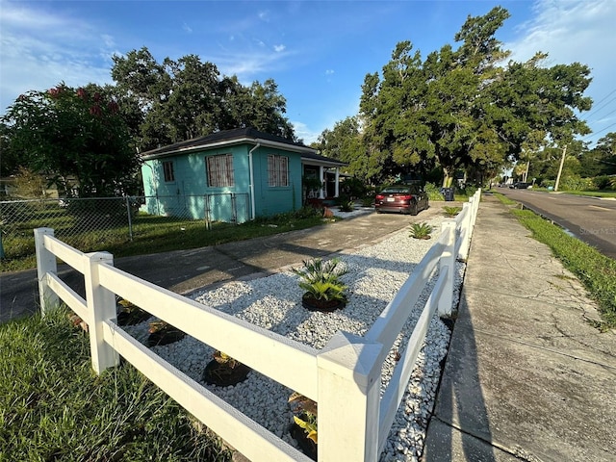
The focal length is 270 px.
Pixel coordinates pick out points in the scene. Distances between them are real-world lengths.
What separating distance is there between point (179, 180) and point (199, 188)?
161 cm

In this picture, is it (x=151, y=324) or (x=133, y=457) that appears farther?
(x=151, y=324)

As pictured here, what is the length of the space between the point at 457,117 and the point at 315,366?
891 inches

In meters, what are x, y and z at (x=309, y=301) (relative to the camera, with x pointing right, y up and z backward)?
(0.02, -0.90, -3.47)

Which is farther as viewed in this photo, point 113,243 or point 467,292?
point 113,243

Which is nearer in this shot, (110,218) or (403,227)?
(110,218)

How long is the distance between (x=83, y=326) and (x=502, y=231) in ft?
33.0

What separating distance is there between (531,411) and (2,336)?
4191mm

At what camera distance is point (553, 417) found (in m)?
1.75

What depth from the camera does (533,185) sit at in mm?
69000

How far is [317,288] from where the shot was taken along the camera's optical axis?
338 centimetres

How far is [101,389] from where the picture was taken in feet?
6.18

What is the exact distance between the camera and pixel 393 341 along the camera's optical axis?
1.14 meters

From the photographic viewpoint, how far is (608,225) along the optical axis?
961 centimetres

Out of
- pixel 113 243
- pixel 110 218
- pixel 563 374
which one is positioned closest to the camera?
pixel 563 374

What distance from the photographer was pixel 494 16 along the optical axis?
81.4ft

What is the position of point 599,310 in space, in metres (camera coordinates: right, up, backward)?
(3.44, -0.94, -3.23)

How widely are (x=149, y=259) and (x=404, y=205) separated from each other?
10424mm

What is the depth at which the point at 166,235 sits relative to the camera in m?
7.82

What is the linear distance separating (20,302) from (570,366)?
19.7 ft

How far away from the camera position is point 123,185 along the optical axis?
28.5 ft

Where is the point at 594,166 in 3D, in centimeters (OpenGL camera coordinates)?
(5696, 1273, -5434)

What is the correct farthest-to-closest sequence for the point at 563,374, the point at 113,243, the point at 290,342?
1. the point at 113,243
2. the point at 563,374
3. the point at 290,342
